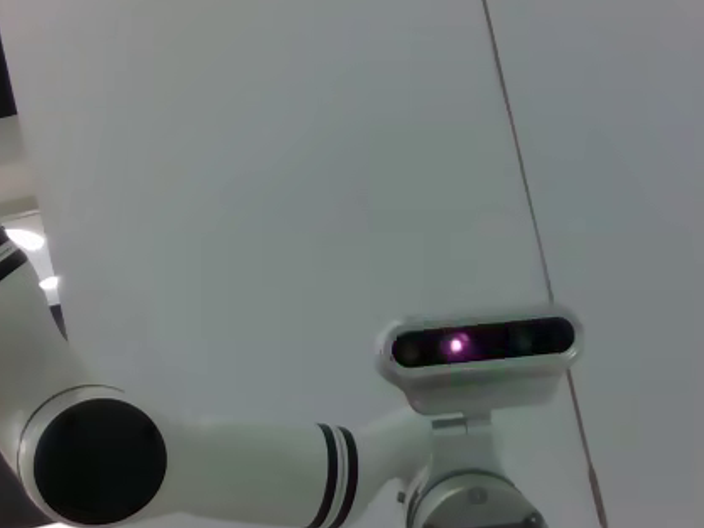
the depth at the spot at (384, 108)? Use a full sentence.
Seen from the camera, the spot at (384, 108) lies at a depth of 34.0 inches.

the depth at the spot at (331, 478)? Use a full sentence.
Seen from the camera, the spot at (331, 478) lies at a depth of 21.5 inches.

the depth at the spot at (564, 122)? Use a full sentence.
Seen from the camera, the spot at (564, 122) lies at a depth of 33.2 inches.

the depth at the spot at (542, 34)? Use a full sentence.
Seen from the camera, the spot at (542, 34) lies at a depth of 33.4 inches.

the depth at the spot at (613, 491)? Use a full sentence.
Seen from the camera, the spot at (613, 491) lies at a depth of 32.3 inches.

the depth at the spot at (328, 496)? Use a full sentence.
Seen from the camera, the spot at (328, 496) lies at a depth of 21.5 inches.

